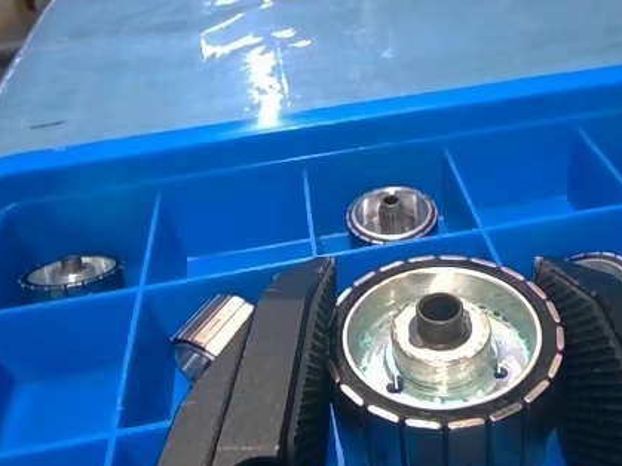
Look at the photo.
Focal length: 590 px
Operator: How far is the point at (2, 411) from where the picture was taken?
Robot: 19.7 centimeters
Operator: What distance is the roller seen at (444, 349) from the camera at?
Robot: 7.6 centimeters
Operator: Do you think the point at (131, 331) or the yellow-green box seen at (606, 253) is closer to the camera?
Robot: no yellow-green box in this image
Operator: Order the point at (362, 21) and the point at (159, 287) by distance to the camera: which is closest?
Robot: the point at (159, 287)
